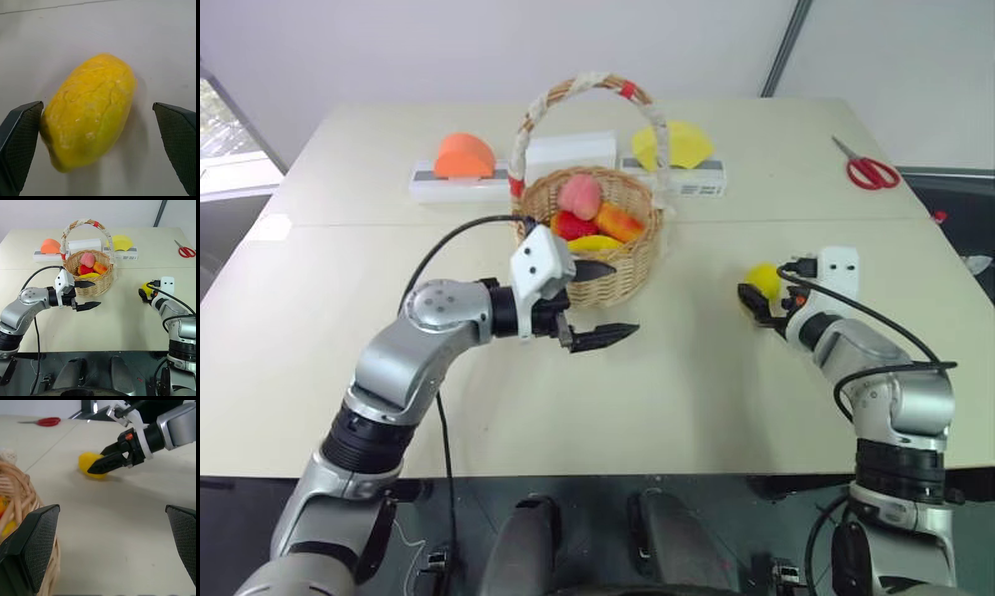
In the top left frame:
Prompt: How long is the lemon at column 90, row 110, as best you can tell? [millimetres] A rough figure will do. Number only.
Response: 75

Prompt: Before I do anything, I need to know how wide the lemon at column 90, row 110 is. [millimetres] A rough figure will do. Number only.
Response: 42

